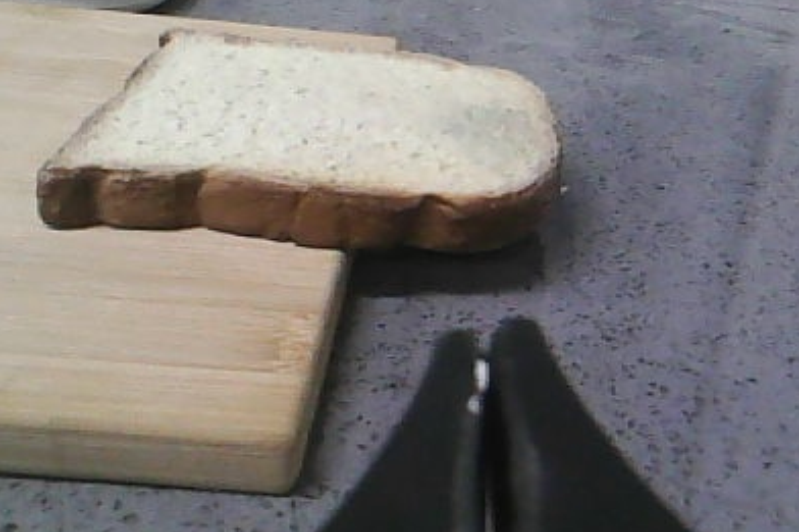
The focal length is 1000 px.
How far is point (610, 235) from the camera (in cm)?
32.2
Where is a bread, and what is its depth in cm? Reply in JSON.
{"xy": [343, 149], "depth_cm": 28.8}
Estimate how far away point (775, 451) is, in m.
0.238
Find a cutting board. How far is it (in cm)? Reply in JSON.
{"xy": [17, 345], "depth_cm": 22.4}
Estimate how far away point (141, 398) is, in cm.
21.2
